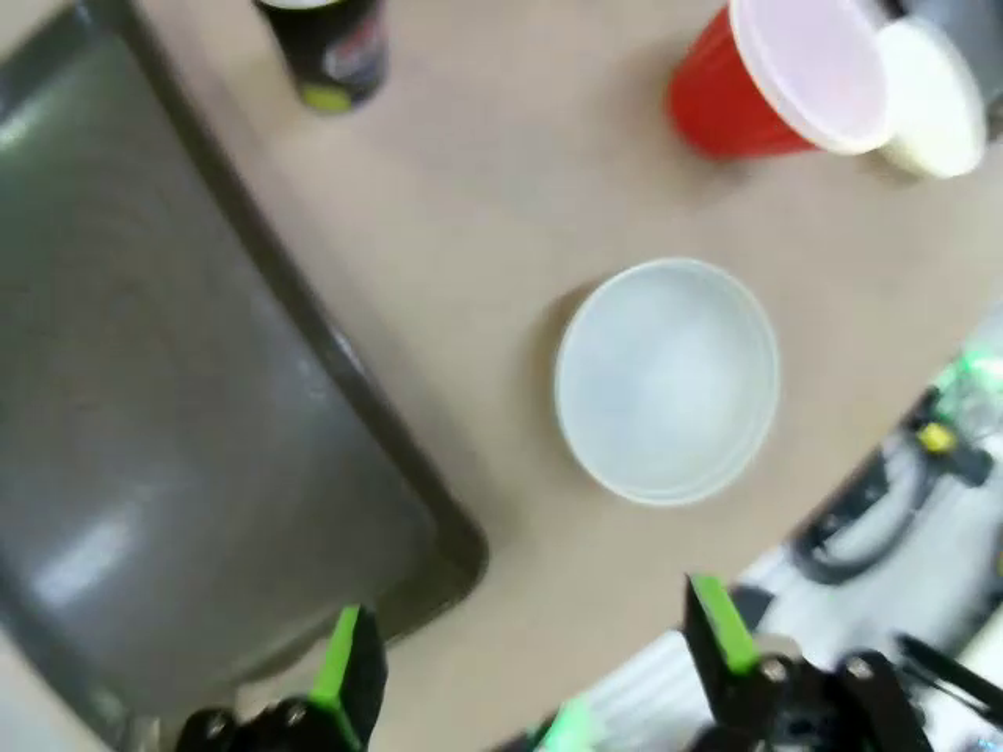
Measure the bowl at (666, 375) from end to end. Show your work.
Real span ≈ 12.8 cm
Edge pixels: (667, 259), (667, 505)
Apparent span = 505 − 259 = 246 px
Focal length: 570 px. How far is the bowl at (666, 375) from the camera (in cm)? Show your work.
Distance = focal length × real span / apparent span = 570 × 12.8 / 246 = 29.7 cm
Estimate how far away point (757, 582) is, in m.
0.497
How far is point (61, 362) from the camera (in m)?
0.237
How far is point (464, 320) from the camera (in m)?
0.275
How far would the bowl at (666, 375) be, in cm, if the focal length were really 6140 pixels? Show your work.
Distance = focal length × real span / apparent span = 6140 × 12.8 / 246 = 319.5 cm
